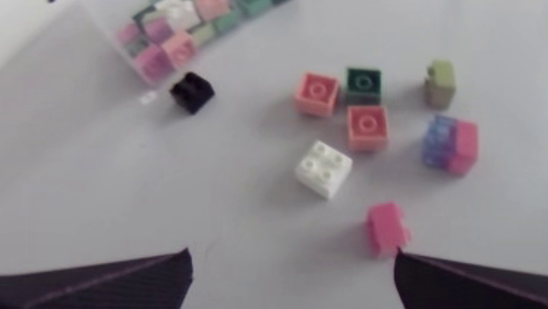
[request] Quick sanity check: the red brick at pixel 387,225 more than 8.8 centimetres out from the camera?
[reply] Yes
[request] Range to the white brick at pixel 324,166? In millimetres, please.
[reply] About 251 millimetres
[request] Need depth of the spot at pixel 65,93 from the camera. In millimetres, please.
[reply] About 388 millimetres
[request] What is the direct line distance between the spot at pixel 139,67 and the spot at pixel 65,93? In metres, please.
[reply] About 0.163 metres
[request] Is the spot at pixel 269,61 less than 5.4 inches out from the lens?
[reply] No
